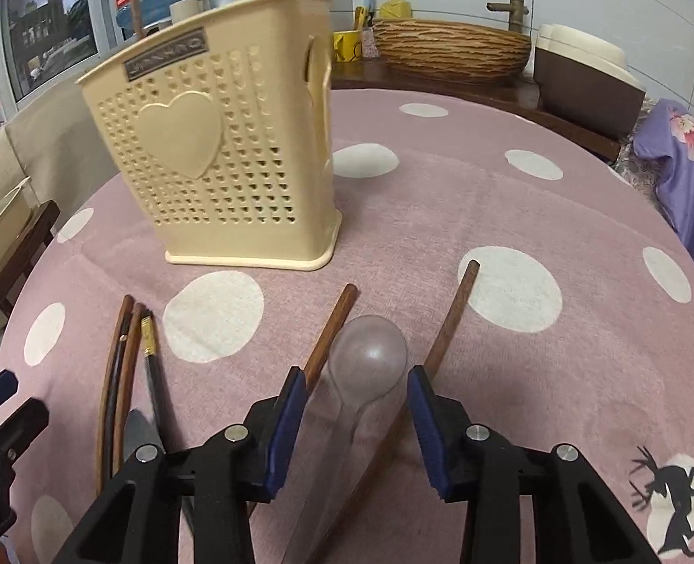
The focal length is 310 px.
How far off is the translucent spoon seen at column 367, row 356 from whoever took this picture (inches)? Leave out the unit. 5.5
Could you estimate how far the wooden chopstick seen at column 449, row 317 is from the camera (inches)? Leave out the unit. 6.2
Compare the depth of the spot at column 446, row 69 and the spot at column 268, row 179; which is closer to the camera? spot at column 268, row 179
is the spot at column 618, row 362 nearer to camera compared to the spot at column 547, row 96 Yes.
How far away from the viewer does the spot at column 319, row 478 sit (inches)? Leave out the unit. 4.4
The translucent spoon seen at column 367, row 356 is how far from the wooden chopstick seen at column 449, row 317 (inches)? Leave out the unit. 2.0
